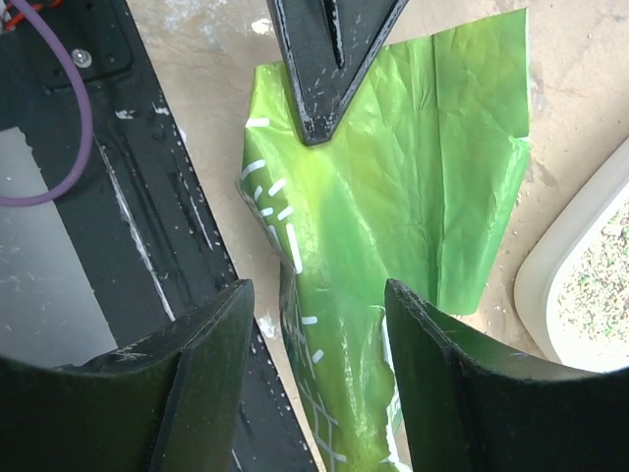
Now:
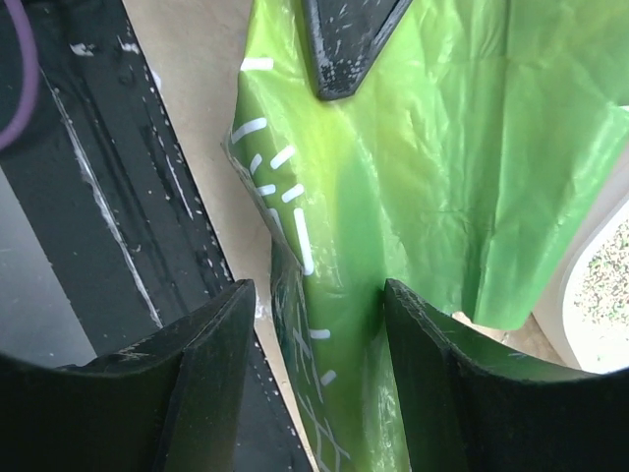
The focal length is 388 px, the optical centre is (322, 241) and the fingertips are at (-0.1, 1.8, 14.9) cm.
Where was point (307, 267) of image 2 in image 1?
[297, 267]
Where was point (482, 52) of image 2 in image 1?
[421, 105]
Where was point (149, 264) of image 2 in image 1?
[175, 289]
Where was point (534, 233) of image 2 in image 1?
[472, 235]
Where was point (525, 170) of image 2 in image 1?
[461, 188]
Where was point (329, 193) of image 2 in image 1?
[314, 211]
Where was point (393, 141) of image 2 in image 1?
[364, 172]
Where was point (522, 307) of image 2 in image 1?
[471, 294]
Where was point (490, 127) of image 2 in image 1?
[434, 158]
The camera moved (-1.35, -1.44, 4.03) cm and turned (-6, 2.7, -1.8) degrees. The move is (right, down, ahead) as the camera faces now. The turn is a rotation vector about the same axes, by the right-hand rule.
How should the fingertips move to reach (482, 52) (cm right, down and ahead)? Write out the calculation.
In image 1: (421, 105)
Lens distortion: small
With the camera's turn undone = (421, 105) rotated by (6, -2.7, 1.8) degrees = (411, 62)
Parallax in x = 411 - 482 = -71 px
Pixels from centre = 411 - 322 = 89 px
Depth = (focal length × move right - pixels from centre × move ahead) / parallax = (388 × (-1.35) - 89 × 4.03) / (-71) = (-523.8 - 358.67) / (-71) = -882.47 / (-71) = 12.4 cm
Right of the camera = (x - centre x) × depth / focal length = (482 - 322) × 12.4 / 388 = 5.1 cm
Down from the camera = (y - centre y) × depth / focal length = (52 - 241) × 12.4 / 388 = -6.0 cm
Offset = (right, down, depth) - fingertips = (5.1, -6.0, 12.4) - (-0.1, 1.8, 14.9) = (5.2, -7.8, -2.5) cm
Would closing now pinch that exact spot? no
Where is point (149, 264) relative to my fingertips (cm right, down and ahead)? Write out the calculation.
In image 1: (175, 289)
Lens distortion: small
With the camera's turn undone = (175, 289) rotated by (6, -2.7, 1.8) degrees = (154, 244)
Parallax in y = 244 - 264 = -20 px
Pixels from centre = 244 - 241 = 3 px
Depth = (focal length × move down - pixels from centre × move ahead) / parallax = (388 × (-1.44) - 3 × 4.03) / (-20) = (-558.72 - 12.09) / (-20) = -570.81 / (-20) = 28.5 cm
Right of the camera = (x - centre x) × depth / focal length = (149 - 322) × 28.5 / 388 = -12.7 cm
Down from the camera = (y - centre y) × depth / focal length = (264 - 241) × 28.5 / 388 = 1.7 cm
Offset = (right, down, depth) - fingertips = (-12.7, 1.7, 28.5) - (-0.1, 1.8, 14.9) = (-12.6, -0.1, 13.6) cm
Would closing now pinch that exact spot? no
